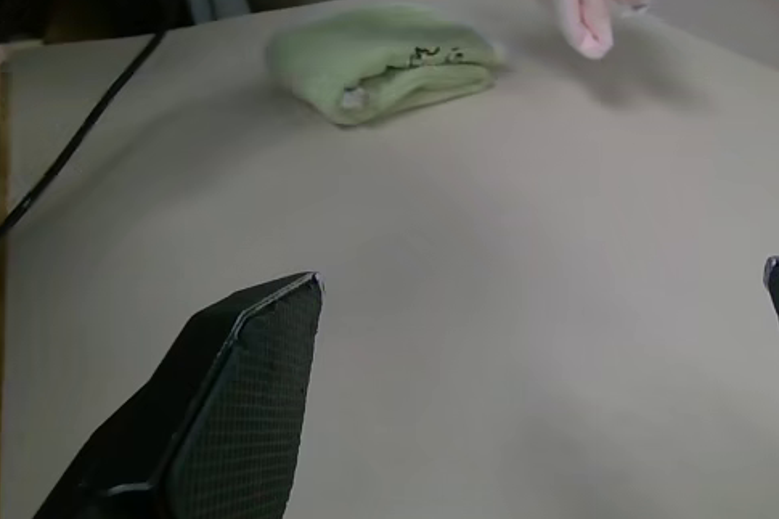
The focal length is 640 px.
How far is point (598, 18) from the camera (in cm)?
43.8
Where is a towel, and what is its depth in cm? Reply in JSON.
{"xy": [370, 63], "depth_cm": 46.7}
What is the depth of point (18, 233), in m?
0.359
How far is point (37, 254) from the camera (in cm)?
34.6
